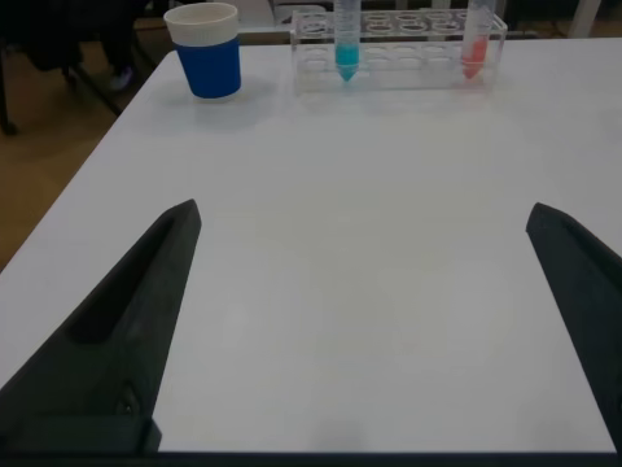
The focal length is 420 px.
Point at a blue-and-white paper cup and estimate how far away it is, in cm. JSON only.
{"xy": [201, 23], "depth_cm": 41.7}
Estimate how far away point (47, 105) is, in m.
2.07
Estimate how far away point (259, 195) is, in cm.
36.1
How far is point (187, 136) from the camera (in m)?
0.43
